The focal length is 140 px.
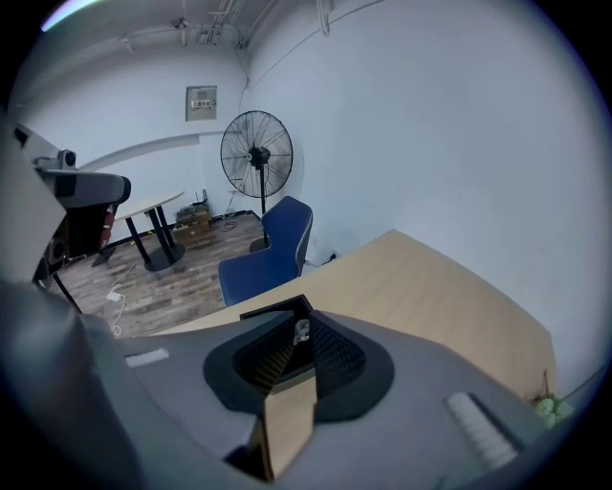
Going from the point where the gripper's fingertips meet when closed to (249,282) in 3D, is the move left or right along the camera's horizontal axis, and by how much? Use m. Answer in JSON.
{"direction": "left", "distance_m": 0.292}

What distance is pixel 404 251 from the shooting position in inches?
19.74

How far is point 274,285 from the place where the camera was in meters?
0.756

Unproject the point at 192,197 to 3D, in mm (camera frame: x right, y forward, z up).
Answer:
(-1815, 1999, 710)

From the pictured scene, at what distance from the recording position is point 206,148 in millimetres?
1758

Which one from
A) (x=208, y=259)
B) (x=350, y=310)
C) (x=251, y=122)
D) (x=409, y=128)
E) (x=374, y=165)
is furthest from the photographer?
(x=208, y=259)

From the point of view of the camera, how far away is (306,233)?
658mm

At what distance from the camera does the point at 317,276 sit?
15.25 inches

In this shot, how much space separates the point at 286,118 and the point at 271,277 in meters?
1.376

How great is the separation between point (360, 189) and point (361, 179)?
61mm

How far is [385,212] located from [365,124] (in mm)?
489

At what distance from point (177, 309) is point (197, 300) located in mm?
198

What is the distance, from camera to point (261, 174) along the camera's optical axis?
1293 mm

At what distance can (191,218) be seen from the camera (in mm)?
1898

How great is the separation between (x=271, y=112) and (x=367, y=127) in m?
1.247

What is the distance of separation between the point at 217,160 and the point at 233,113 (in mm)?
790

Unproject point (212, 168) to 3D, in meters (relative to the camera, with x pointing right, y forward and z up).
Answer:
(-1.449, 1.971, 1.154)

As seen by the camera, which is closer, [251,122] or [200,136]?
[251,122]

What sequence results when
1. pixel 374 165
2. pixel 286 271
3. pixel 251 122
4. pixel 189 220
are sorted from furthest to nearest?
pixel 189 220, pixel 251 122, pixel 286 271, pixel 374 165

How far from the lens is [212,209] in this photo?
226.6 cm

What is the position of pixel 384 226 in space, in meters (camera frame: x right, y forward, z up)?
(0.441, 0.717, 0.077)

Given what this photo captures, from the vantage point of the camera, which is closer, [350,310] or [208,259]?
[350,310]

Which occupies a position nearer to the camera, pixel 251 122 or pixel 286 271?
pixel 286 271

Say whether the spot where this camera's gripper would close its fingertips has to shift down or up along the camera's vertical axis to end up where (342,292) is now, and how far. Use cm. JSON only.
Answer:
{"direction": "down", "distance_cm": 7.4}

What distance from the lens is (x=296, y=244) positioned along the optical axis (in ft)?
2.527

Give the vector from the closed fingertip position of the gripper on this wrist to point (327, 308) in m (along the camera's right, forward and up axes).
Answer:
(0.061, 0.191, -0.096)

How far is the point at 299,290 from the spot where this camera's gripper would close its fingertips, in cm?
24.5
